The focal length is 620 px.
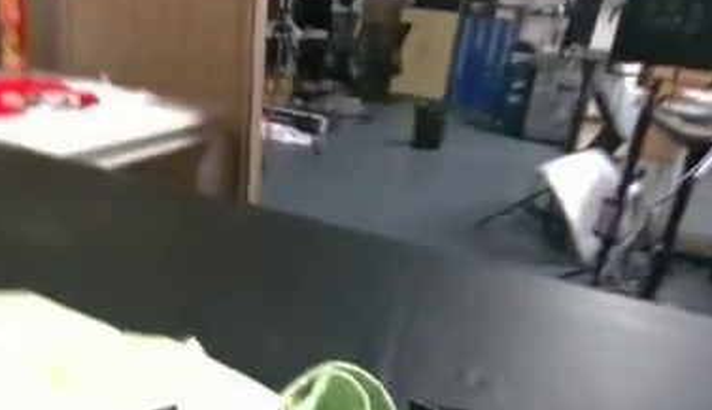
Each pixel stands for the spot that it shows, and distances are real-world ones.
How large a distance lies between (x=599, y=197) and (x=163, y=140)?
2657 mm

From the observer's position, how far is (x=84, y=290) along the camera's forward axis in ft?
1.371

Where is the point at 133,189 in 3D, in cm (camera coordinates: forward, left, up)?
(63.8, 23.6, 1.7)

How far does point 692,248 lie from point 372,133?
9.289ft

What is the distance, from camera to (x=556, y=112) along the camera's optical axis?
6.098m

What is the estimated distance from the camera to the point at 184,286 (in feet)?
1.470

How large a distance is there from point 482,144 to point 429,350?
5413mm

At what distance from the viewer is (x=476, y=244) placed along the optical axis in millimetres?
3175

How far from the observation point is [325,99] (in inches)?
241.01

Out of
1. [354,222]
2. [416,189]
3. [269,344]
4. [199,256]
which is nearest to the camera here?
[269,344]

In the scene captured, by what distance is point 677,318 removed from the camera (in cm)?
52.0

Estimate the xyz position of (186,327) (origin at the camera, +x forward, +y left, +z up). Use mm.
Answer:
(391, 111, -80)

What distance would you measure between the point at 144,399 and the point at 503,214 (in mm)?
3423

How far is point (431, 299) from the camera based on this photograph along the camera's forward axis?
0.489m

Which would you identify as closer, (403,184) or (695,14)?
(695,14)

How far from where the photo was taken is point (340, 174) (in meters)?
4.104

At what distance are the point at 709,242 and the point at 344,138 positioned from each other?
2.719 metres

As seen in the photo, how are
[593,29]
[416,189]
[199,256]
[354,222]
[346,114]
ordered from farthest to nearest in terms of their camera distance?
1. [346,114]
2. [416,189]
3. [354,222]
4. [593,29]
5. [199,256]

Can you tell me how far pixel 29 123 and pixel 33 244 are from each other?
0.497 metres

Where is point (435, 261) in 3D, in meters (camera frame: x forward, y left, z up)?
(0.564, -0.068, -0.051)

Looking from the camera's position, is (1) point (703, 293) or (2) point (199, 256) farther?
(1) point (703, 293)

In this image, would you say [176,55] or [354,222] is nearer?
[176,55]

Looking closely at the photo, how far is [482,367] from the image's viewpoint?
0.402 meters
